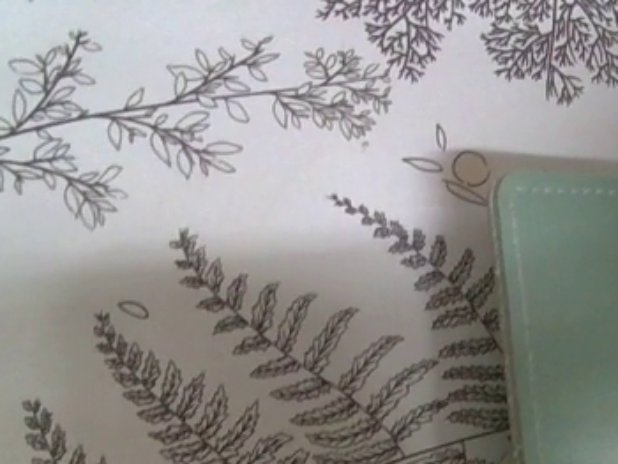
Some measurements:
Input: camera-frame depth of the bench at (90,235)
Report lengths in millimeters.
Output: I'd estimate 125 millimeters.
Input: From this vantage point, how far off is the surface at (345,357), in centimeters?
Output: Looks like 12.4 centimeters.
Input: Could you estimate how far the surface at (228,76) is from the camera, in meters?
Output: That's 0.134 meters.
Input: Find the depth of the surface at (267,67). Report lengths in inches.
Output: Depth: 5.3 inches.
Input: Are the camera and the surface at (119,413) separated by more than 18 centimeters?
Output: No.
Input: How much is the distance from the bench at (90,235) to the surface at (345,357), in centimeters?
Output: I'd say 4.9 centimeters.
